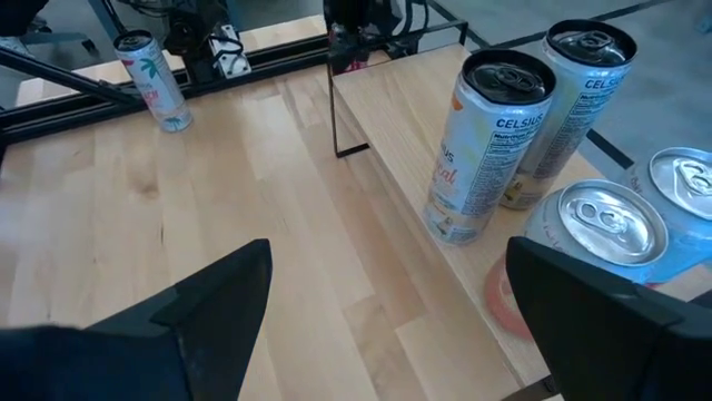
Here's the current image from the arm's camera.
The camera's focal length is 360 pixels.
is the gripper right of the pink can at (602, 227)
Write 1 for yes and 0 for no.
0
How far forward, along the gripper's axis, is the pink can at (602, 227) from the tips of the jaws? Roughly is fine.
0.07 m
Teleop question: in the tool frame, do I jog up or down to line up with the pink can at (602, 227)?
down
